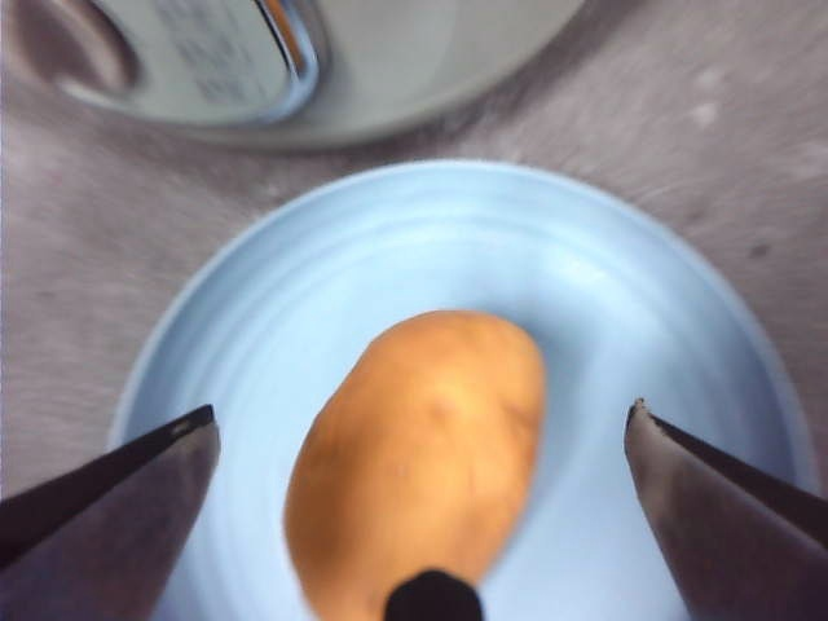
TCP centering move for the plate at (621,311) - 7 cm right and 0 cm up
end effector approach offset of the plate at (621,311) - 7 cm
